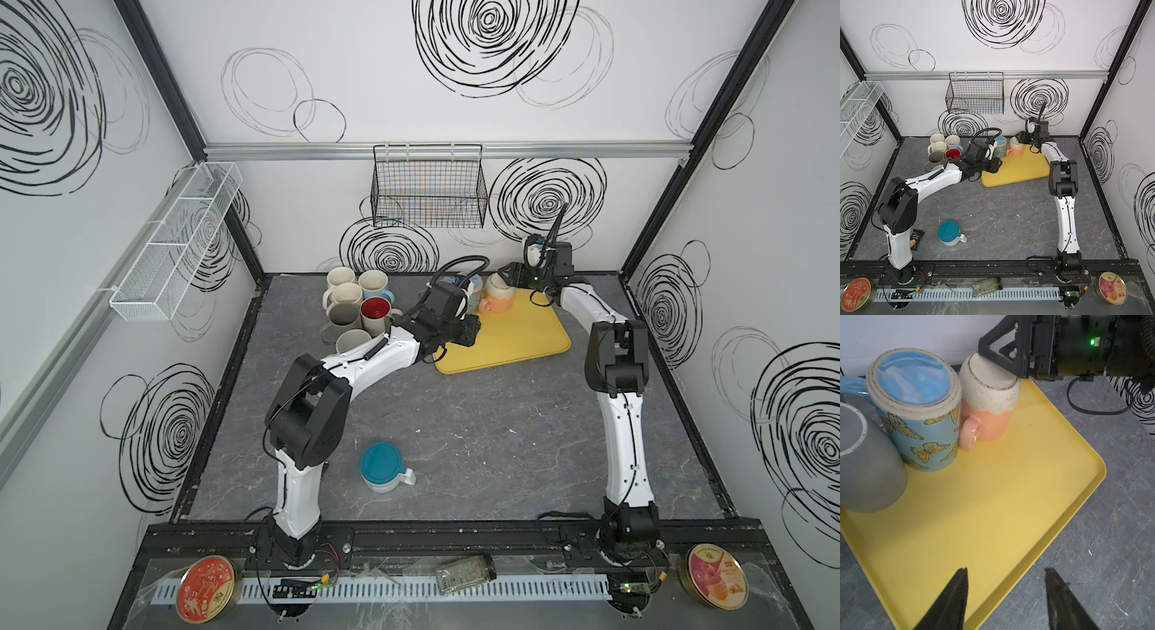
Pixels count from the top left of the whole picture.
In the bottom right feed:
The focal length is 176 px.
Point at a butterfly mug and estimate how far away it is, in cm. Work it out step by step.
Pixel: (920, 424)
Edges: (885, 430), (945, 362)
Apparent size = √((945 - 885)² + (430 - 362)²) = 91 px
Physical size ≈ 9.0 cm
Distance = focal length × physical size / apparent size = 176 × 9.0 / 91 = 17.4 cm
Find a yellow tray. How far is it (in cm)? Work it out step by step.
Pixel: (988, 519)
Edges: (868, 579), (1093, 449)
Apparent size = √((1093 - 868)² + (579 - 449)²) = 260 px
Physical size ≈ 38.6 cm
Distance = focal length × physical size / apparent size = 176 × 38.6 / 260 = 26.1 cm
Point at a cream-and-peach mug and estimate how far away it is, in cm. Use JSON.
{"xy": [991, 408], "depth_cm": 23.4}
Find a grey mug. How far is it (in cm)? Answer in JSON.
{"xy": [847, 468], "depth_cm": 14.1}
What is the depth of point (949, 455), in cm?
24.2
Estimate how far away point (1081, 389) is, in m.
0.436
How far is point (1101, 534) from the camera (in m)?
0.296
